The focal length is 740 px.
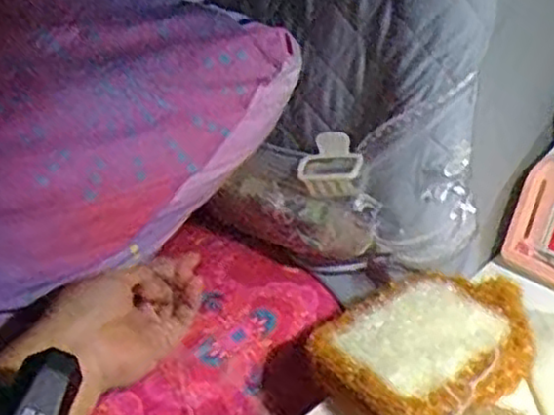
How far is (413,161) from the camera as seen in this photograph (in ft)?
1.760

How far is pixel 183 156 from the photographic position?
1.793 feet

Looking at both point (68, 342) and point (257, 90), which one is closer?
point (68, 342)

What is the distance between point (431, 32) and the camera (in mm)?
488

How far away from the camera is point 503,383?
1.646 ft

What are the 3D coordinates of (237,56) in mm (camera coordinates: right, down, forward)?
(-28, -107, 518)

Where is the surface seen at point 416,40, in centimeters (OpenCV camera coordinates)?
(9.6, -11.5, 49.5)

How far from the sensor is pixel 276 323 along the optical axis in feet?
1.985

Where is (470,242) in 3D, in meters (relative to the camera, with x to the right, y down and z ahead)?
(0.161, 0.029, 0.605)

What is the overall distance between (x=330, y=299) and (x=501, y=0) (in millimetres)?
289

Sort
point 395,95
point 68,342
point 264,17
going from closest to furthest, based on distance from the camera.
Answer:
point 68,342 < point 395,95 < point 264,17

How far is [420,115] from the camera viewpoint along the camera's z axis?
1.694 feet

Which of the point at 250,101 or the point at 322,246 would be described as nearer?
the point at 250,101

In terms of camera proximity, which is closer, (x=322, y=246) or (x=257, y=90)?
(x=257, y=90)

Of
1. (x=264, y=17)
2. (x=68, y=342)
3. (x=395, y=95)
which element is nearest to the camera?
(x=68, y=342)

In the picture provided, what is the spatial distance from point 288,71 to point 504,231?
0.263 m

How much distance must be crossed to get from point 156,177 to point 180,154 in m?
0.024

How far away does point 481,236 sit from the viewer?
617mm

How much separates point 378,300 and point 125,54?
0.265 meters

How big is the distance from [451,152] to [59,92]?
279 mm

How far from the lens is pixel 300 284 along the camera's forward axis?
2.108ft

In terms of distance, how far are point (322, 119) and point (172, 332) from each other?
20.5 cm

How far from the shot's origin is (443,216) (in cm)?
56.7
